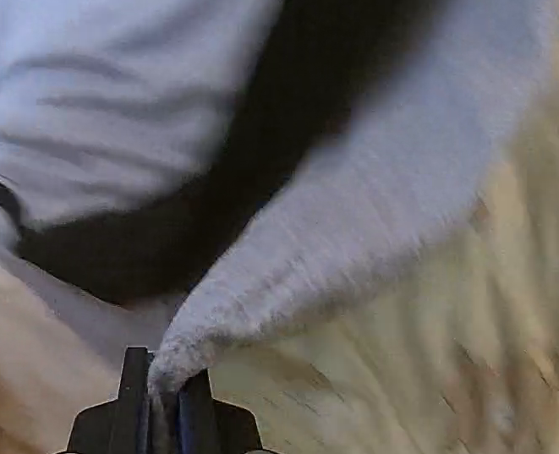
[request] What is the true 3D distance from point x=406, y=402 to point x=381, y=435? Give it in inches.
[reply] They're about 0.7 in apart.
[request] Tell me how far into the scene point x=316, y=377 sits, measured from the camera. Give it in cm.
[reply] It's about 21.9 cm away.
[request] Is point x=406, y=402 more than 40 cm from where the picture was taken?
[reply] no
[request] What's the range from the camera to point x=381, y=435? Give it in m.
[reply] Approximately 0.201 m.
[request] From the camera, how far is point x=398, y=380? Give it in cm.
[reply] I'd estimate 20.2 cm.
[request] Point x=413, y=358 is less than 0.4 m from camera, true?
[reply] yes
